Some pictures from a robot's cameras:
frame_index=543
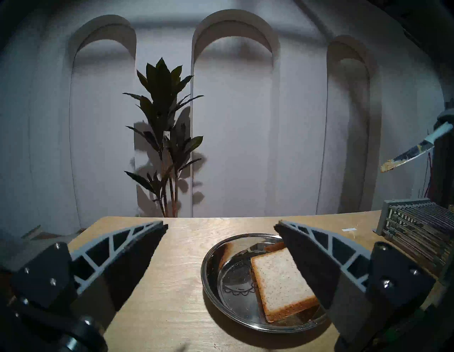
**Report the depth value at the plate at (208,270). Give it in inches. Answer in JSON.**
{"answer_in": 9.2}

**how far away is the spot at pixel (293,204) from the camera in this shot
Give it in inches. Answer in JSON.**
{"answer_in": 66.9}

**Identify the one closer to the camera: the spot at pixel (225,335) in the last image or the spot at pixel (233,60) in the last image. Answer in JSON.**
{"answer": "spot at pixel (225,335) in the last image"}

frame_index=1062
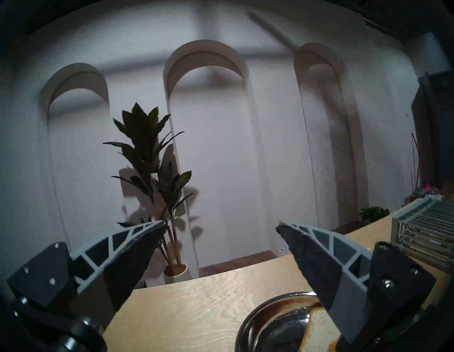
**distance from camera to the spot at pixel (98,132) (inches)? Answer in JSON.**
{"answer_in": 59.3}

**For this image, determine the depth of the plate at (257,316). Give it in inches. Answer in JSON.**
{"answer_in": 9.6}

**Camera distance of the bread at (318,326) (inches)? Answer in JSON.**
{"answer_in": 8.0}

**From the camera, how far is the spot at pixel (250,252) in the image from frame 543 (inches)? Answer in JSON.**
{"answer_in": 11.6}

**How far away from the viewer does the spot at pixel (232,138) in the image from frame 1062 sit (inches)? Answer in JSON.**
{"answer_in": 68.6}

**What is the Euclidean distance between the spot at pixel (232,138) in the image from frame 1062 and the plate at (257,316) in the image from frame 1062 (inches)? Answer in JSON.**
{"answer_in": 63.4}

